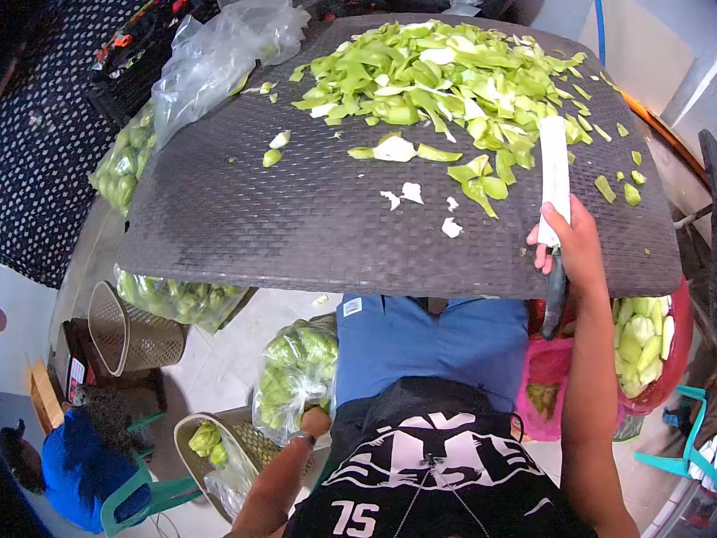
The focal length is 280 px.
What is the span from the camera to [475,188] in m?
0.351

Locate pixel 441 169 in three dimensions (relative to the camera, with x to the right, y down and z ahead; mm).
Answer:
(117, -145, 370)

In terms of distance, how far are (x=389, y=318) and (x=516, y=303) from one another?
0.272m

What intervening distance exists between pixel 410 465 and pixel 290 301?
0.877 m

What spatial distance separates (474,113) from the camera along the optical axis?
14.28 inches

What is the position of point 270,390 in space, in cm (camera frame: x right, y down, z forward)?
(-21.6, 28.9, 59.8)

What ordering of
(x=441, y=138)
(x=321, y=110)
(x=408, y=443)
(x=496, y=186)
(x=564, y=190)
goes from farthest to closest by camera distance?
(x=321, y=110)
(x=441, y=138)
(x=496, y=186)
(x=408, y=443)
(x=564, y=190)

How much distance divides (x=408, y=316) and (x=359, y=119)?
0.363 meters

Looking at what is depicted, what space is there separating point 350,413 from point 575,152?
62.8cm

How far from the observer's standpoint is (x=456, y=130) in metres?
0.382

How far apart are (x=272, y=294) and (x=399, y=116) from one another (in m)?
0.885

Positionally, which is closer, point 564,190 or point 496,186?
point 564,190

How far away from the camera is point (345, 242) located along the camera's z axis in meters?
0.366

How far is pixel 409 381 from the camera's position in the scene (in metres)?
0.442

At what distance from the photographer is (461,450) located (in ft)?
0.953

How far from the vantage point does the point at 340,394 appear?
20.72 inches

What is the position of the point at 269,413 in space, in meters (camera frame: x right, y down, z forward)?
(-0.225, 0.353, 0.590)

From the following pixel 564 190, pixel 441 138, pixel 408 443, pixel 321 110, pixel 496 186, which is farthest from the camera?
pixel 321 110

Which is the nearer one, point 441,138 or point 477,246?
point 477,246

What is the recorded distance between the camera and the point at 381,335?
0.512 m

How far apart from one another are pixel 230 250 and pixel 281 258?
91 millimetres

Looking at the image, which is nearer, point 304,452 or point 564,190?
point 564,190

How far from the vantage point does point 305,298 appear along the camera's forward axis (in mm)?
1079
